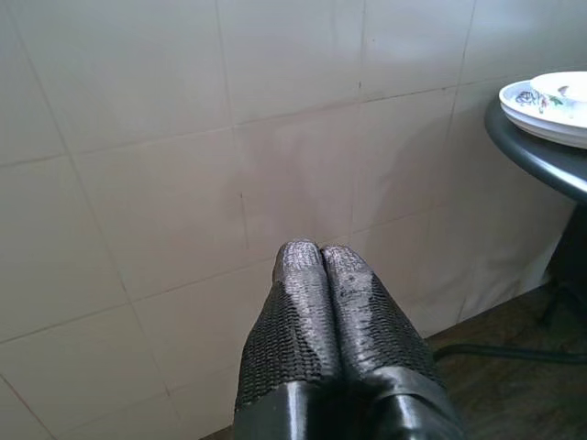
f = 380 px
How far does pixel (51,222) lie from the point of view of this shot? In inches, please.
About 17.5 inches.
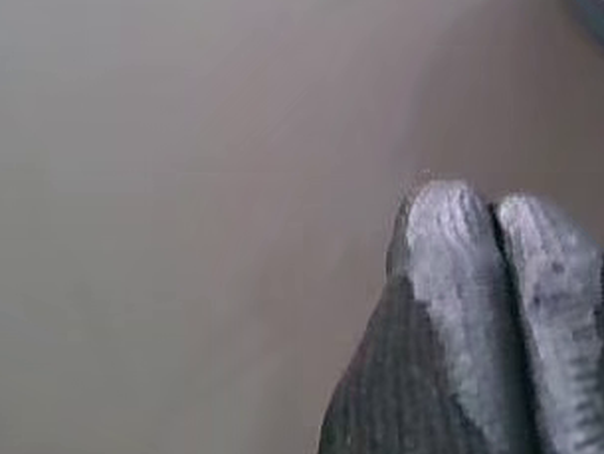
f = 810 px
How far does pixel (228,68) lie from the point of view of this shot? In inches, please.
About 20.4 inches.
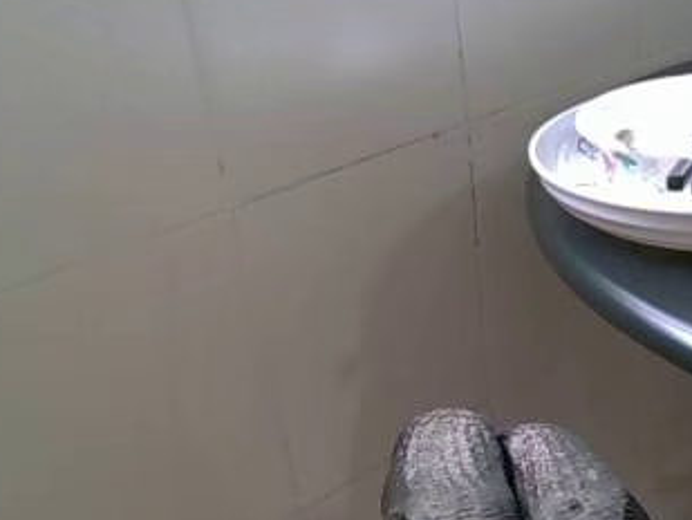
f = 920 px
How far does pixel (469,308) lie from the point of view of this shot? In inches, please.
About 27.9 inches.
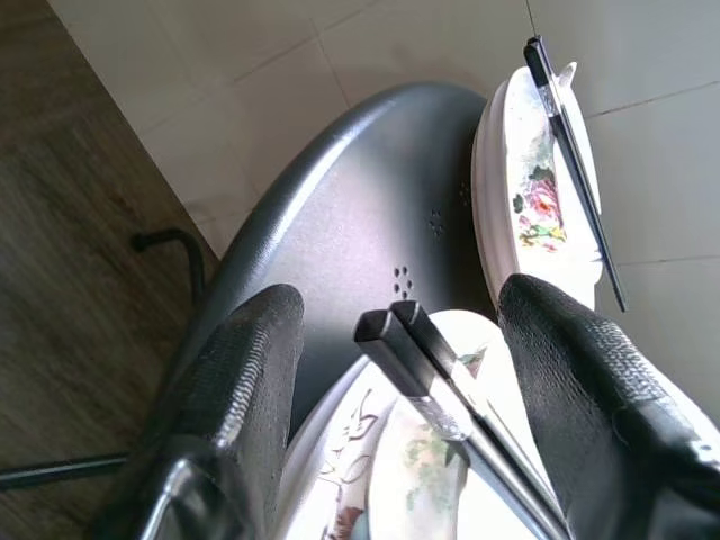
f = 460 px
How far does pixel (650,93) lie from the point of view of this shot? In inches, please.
About 17.4 inches.
